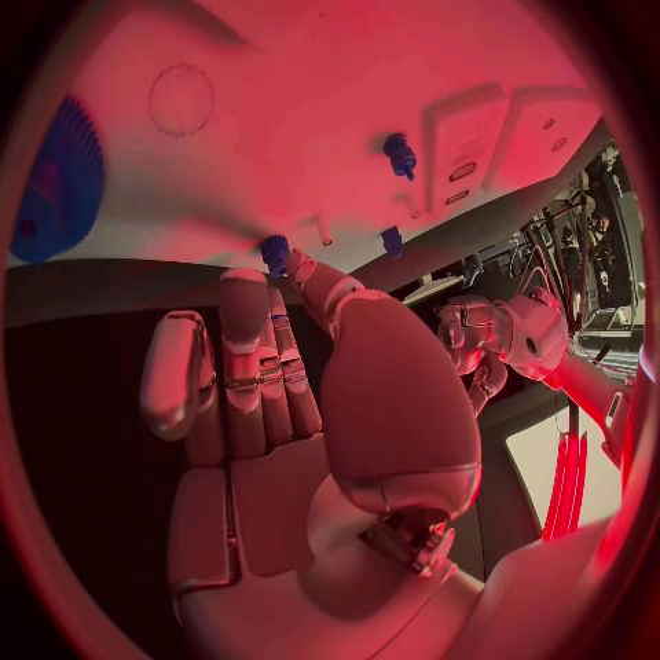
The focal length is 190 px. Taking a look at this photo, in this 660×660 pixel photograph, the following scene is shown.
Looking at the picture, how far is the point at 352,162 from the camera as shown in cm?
9.0

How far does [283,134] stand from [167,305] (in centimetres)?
19.2

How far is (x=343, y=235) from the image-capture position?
17.1 centimetres

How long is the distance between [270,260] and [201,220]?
5.9cm

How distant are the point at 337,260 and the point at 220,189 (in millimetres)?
168

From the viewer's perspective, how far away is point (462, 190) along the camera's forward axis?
0.122 metres

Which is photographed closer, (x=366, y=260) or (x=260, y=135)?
(x=260, y=135)

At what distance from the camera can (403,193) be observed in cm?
12.9

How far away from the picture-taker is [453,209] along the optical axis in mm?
160

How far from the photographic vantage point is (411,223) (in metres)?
0.184

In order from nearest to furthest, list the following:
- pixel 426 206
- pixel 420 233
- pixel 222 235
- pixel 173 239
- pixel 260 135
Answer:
pixel 260 135 < pixel 173 239 < pixel 222 235 < pixel 426 206 < pixel 420 233

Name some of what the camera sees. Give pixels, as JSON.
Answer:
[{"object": "board", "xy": [275, 112]}, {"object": "blue gear", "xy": [55, 180]}]

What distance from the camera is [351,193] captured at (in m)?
0.116

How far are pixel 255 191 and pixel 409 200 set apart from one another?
12.1cm

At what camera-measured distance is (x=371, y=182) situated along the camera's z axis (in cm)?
11.0

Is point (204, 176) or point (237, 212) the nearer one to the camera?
point (204, 176)

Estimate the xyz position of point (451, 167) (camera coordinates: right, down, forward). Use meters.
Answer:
(0.090, -0.093, 0.093)

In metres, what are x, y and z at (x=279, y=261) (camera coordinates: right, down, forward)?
(-0.034, -0.042, 0.136)
